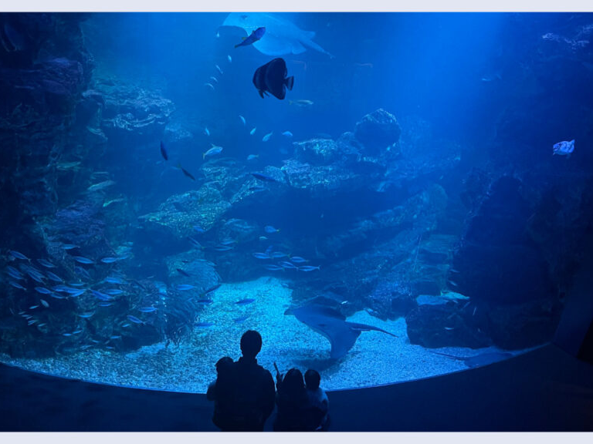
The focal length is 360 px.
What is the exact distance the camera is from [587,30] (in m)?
5.90

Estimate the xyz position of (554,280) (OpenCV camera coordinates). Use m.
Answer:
(3.68, 0.85, 5.50)

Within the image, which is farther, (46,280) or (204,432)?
(46,280)

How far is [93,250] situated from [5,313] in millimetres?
1912

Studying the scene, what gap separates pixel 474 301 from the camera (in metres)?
6.22

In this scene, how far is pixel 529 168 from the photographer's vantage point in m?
6.21

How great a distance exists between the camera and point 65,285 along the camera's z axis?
5.32 m

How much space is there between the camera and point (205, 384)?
462 cm

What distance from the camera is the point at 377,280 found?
9.38 meters

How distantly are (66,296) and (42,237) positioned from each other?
1069 millimetres

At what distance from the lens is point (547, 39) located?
652cm

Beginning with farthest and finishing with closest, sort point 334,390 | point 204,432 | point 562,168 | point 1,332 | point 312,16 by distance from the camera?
1. point 312,16
2. point 562,168
3. point 1,332
4. point 334,390
5. point 204,432

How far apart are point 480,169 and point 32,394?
838 cm

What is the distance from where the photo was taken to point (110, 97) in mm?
11127

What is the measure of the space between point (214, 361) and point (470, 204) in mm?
6267

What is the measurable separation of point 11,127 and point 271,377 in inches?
217

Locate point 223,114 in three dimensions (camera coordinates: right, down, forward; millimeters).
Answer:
(-3221, -4715, 15320)

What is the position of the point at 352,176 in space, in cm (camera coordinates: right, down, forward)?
(162, -134, 1075)

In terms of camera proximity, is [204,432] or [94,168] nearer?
[204,432]

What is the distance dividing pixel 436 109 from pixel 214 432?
58.2ft

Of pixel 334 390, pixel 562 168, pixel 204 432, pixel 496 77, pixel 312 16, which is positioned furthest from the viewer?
pixel 312 16

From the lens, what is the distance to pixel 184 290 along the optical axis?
8314 mm
